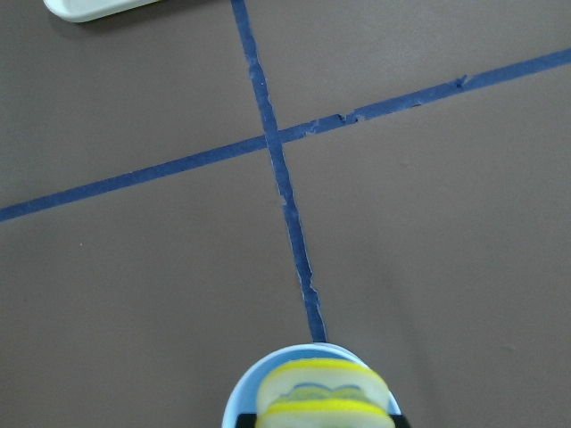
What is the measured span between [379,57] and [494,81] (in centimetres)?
7.7

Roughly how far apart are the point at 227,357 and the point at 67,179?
0.176 meters

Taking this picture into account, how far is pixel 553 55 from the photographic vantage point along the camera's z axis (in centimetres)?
26.6

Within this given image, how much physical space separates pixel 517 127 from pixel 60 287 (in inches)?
12.87

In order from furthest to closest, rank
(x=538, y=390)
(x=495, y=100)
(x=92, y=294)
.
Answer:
(x=92, y=294)
(x=495, y=100)
(x=538, y=390)

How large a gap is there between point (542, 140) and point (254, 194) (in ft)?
0.612

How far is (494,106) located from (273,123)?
14.6cm

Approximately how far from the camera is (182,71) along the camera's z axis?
1.005 ft

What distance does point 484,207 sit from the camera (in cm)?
25.7

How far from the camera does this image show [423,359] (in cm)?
24.8

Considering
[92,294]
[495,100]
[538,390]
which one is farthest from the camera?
[92,294]

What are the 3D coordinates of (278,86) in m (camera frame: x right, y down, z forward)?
(-0.006, -0.089, 0.292)

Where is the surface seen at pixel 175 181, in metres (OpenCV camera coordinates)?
(-0.079, -0.022, 0.292)

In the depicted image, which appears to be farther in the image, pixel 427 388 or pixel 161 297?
pixel 161 297

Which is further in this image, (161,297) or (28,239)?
(28,239)

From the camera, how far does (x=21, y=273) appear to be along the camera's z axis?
0.298 m

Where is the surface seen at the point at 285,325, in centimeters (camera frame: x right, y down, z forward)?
(-0.1, 7.2, 26.4)

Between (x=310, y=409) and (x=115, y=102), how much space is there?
0.274 meters

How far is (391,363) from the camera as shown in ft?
0.821

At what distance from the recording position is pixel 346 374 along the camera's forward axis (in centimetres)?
12.8

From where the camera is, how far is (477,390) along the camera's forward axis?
0.240 meters

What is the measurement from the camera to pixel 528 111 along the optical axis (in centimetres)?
26.3
